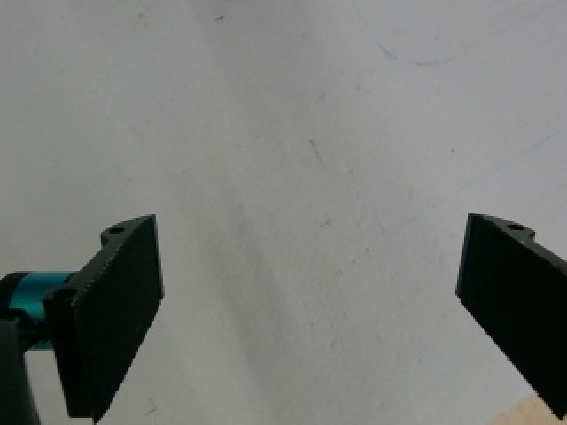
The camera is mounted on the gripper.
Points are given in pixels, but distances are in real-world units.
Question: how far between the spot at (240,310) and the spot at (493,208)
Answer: 15.6 centimetres

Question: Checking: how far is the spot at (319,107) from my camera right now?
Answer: 21.4 centimetres

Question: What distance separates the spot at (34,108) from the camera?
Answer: 18.8 centimetres

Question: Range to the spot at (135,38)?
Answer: 20.0 centimetres

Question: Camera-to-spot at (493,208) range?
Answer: 22.7 centimetres

